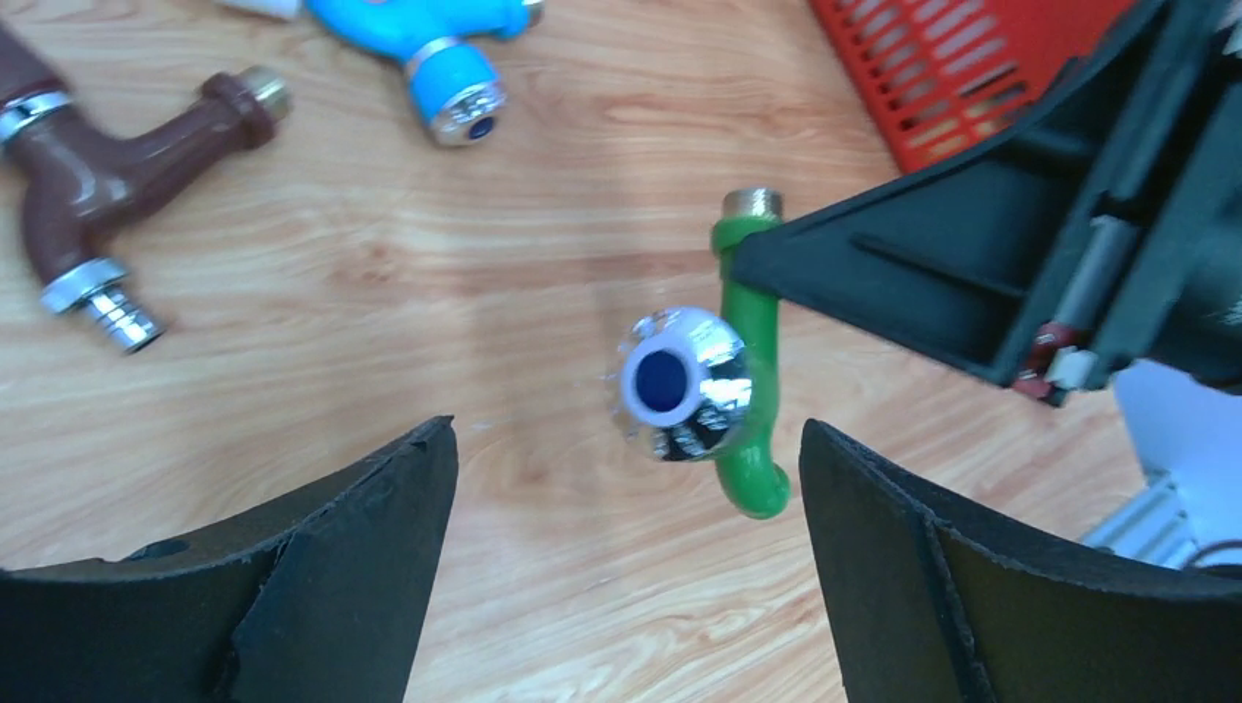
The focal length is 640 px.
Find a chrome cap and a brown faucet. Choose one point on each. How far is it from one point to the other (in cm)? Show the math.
Chrome cap: at (678, 380), depth ~ 15.0 cm
Brown faucet: at (106, 179), depth ~ 20.1 cm
Gap across the image ~ 19.1 cm
Depth gap = 20.1 - 15.0 = 5.1 cm
Total distance = sqrt(gap across the image**2 + depth gap**2) = sqrt(19.1**2 + 5.1**2) = 19.8 cm
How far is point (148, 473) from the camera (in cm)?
20.7
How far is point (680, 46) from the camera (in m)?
0.404
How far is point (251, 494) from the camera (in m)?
0.222
